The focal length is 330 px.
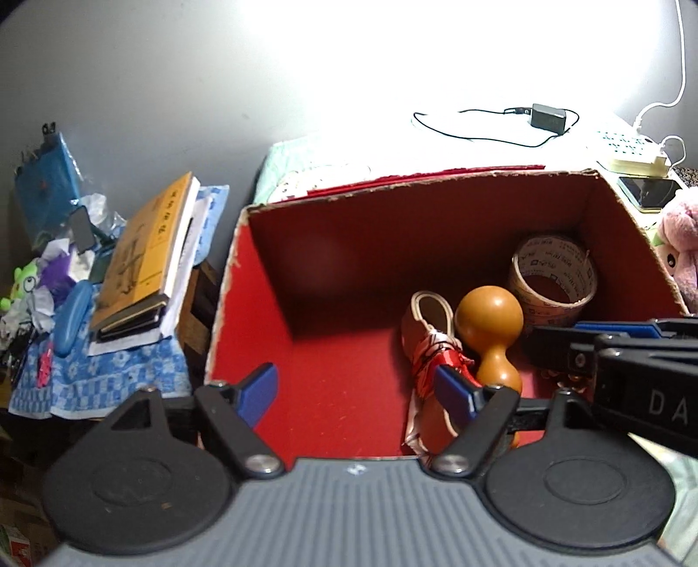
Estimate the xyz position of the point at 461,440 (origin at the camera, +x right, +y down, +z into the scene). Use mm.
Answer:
(24, 35, 68)

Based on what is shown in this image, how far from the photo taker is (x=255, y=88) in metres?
0.466

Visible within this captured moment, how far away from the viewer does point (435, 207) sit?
9.31 inches

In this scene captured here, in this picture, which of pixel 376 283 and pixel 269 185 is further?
pixel 269 185

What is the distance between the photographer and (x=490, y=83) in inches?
18.99

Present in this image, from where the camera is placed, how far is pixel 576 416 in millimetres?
74

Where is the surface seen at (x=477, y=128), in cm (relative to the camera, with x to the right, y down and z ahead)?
(20.2, -27.8, 48.7)

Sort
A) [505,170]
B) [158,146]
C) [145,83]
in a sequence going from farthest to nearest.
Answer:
[158,146]
[145,83]
[505,170]

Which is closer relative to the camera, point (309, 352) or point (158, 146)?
point (309, 352)

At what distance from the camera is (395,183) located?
0.224 m

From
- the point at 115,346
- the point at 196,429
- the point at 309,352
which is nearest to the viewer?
the point at 196,429

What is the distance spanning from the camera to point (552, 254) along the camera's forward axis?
0.275 meters

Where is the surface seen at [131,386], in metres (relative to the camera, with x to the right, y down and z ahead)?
(-0.289, 0.122, 0.324)

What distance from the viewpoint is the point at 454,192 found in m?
0.227

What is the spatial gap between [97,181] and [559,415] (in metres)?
0.841

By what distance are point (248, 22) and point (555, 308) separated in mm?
571

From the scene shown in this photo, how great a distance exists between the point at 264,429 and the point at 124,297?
30.4 centimetres

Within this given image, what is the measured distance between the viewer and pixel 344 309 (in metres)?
0.318

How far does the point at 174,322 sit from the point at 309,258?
0.698 feet

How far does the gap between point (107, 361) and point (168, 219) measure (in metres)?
0.227

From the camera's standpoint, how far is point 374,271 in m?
0.291

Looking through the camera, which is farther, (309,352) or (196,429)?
(309,352)

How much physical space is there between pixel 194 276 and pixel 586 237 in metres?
0.487
